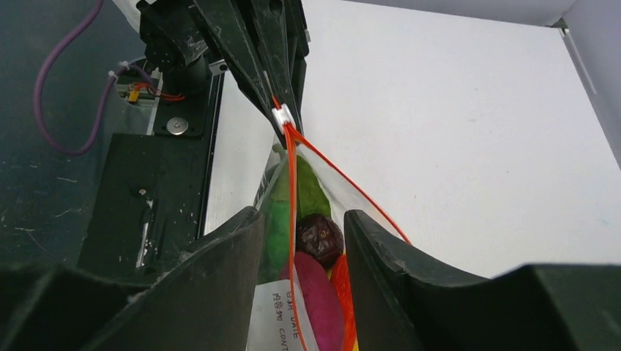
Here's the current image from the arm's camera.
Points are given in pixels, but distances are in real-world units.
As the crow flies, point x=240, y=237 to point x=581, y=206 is 24.4 inches.
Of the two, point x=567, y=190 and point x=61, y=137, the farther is point x=567, y=190.
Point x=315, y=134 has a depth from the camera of 19.6 inches.
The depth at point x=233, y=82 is 20.3 inches.
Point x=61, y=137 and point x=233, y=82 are 10.1 inches apart.
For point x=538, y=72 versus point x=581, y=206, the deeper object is point x=538, y=72.
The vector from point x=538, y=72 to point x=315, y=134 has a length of 19.2 inches.
